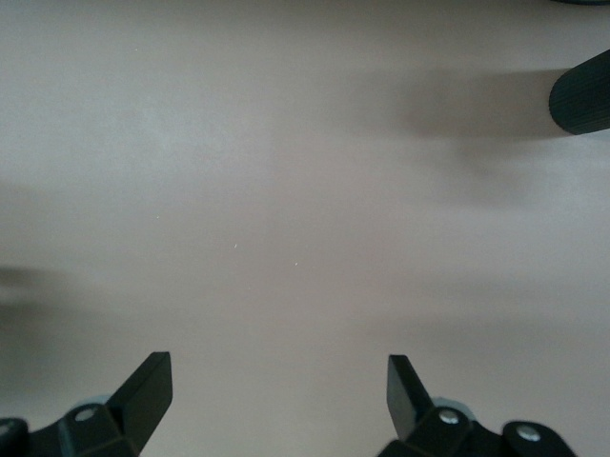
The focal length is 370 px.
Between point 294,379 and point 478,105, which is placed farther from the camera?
point 294,379

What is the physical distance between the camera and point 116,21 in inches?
21.44

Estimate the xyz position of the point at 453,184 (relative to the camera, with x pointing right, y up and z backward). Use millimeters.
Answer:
(217, 68, -549)

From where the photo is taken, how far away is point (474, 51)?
52.6cm

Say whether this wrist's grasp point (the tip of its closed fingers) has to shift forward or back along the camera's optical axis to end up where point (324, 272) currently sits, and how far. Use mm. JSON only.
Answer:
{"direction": "forward", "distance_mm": 410}

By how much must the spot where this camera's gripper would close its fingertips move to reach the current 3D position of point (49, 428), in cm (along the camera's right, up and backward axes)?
(-6.5, 0.1, 5.6)

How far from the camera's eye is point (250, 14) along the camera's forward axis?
534mm

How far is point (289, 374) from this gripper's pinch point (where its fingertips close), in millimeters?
466

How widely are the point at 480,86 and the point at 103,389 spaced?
2.521 ft

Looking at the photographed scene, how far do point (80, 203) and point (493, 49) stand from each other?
665mm

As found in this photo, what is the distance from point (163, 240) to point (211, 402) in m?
0.279

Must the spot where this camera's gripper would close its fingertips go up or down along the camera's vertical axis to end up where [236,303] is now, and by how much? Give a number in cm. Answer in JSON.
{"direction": "down", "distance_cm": 5.7}

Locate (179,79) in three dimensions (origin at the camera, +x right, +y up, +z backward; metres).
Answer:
(-0.192, 0.226, -0.550)

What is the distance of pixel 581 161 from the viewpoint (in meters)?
0.536

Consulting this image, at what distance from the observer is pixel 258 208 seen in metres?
0.567

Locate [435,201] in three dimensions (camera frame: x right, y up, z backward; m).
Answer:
(0.192, 0.043, -0.553)

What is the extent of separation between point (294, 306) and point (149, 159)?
1.053ft

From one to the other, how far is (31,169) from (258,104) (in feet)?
1.233

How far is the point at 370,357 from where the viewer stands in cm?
58.5

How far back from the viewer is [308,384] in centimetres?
59.5

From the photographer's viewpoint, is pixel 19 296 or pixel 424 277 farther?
pixel 19 296

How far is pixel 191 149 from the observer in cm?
56.1

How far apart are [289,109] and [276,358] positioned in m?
0.389

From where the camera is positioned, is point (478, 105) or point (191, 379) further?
point (191, 379)

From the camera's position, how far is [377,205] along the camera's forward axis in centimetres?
55.8
